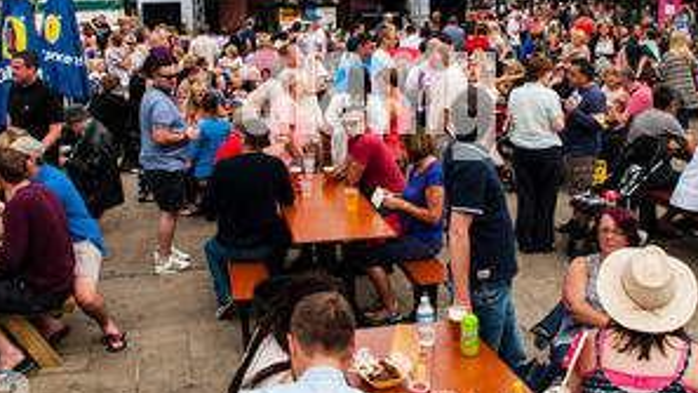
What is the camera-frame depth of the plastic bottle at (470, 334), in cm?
347.3
